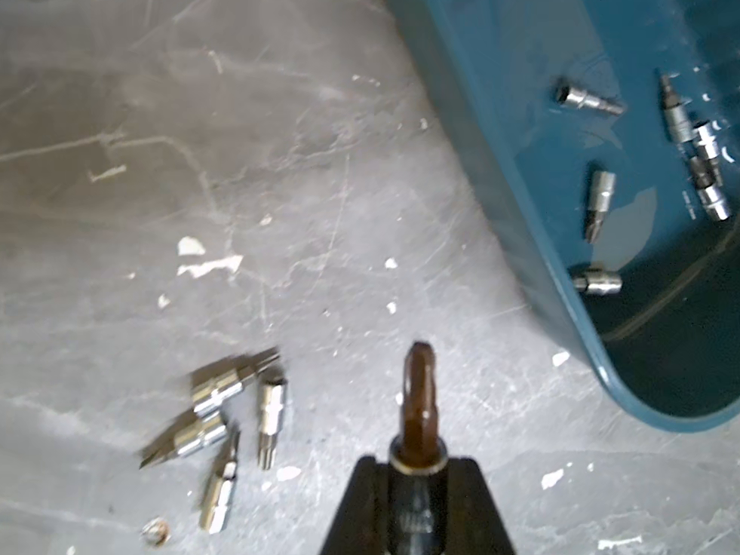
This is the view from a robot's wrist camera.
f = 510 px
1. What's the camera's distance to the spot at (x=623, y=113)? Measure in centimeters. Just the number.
23.5
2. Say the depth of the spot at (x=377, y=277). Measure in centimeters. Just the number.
22.2
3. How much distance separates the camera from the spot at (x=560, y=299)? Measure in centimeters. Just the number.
17.1
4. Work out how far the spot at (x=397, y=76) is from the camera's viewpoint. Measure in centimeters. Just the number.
21.3
